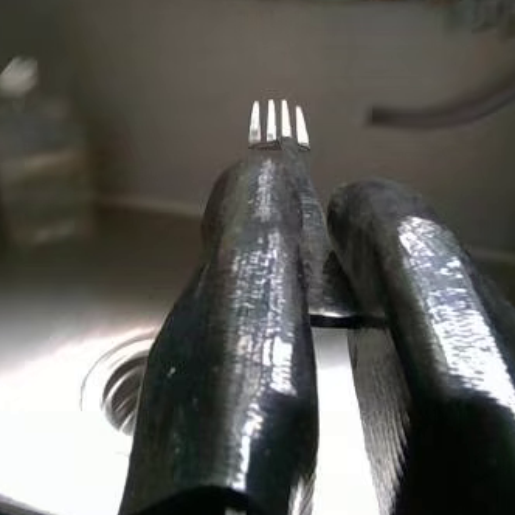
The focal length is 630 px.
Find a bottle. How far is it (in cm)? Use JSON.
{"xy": [34, 137], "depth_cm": 52.1}
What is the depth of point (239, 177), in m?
0.086
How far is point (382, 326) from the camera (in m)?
0.066
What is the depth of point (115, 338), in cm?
48.2
